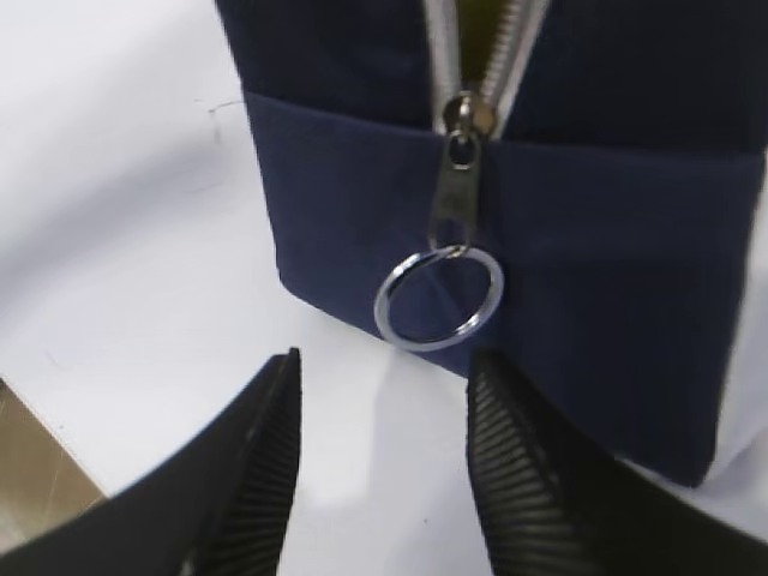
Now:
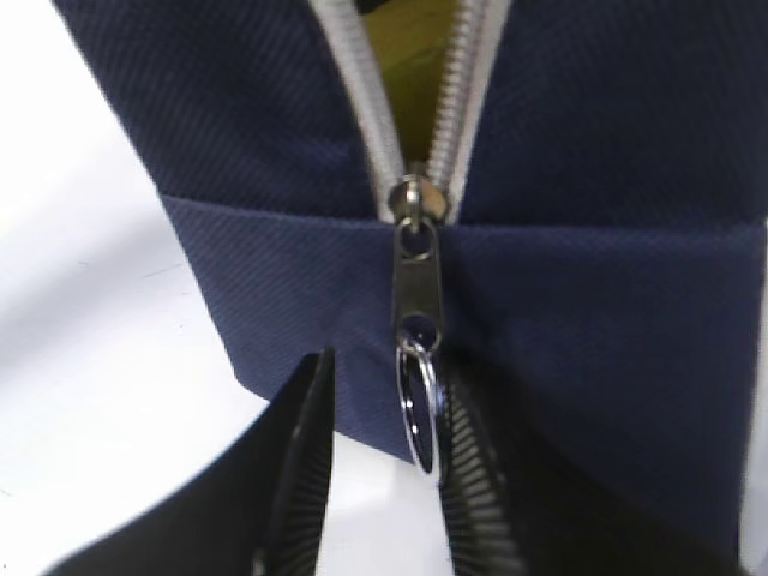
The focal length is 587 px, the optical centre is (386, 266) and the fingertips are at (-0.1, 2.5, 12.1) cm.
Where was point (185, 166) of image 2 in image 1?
[272, 65]
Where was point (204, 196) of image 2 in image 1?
[284, 95]
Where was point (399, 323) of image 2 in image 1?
[435, 226]
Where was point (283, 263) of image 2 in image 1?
[343, 165]
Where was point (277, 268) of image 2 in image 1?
[337, 169]
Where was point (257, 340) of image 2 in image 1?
[308, 240]
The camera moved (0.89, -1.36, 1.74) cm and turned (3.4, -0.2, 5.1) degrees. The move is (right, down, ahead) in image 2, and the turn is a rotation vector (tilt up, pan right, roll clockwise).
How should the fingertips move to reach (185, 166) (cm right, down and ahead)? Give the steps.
In image 1: (272, 65)
Lens distortion: small
With the camera's turn undone = (272, 65) rotated by (-3.4, 0.2, -5.1) degrees = (261, 114)
Disparity in x = 261 − 185 = 76 px
Pixels from centre = 261 − 386 = -125 px
Depth = (focal length × move right − pixels from centre × move ahead) / disparity = (587 × 0.89 − (-125) × 1.74) / 76 = (522.43 − (-217.5)) / 76 = 739.93 / 76 = 9.7 cm
Right of the camera = (x − centre x) × depth / focal length = (185 − 386) × 9.7 / 587 = -3.3 cm
Down from the camera = (y − centre y) × depth / focal length = (166 − 266) × 9.7 / 587 = -1.7 cm
Offset = (right, down, depth) − fingertips = (-3.3, -1.7, 9.7) − (-0.1, 2.5, 12.1) = (-3.2, -4.2, -2.4) cm
Between the fingers? no
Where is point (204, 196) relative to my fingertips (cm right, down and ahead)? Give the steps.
In image 1: (284, 95)
Lens distortion: small
With the camera's turn undone = (284, 95) rotated by (-3.4, 0.2, -5.1) degrees = (275, 142)
Disparity in x = 275 − 204 = 71 px
Pixels from centre = 275 − 386 = -111 px
Depth = (focal length × move right − pixels from centre × move ahead) / disparity = (587 × 0.89 − (-111) × 1.74) / 71 = (522.43 − (-193.14)) / 71 = 715.57 / 71 = 10.1 cm
Right of the camera = (x − centre x) × depth / focal length = (204 − 386) × 10.1 / 587 = -3.1 cm
Down from the camera = (y − centre y) × depth / focal length = (196 − 266) × 10.1 / 587 = -1.2 cm
Offset = (right, down, depth) − fingertips = (-3.1, -1.2, 10.1) − (-0.1, 2.5, 12.1) = (-3.0, -3.7, -2.0) cm
Between the fingers? no
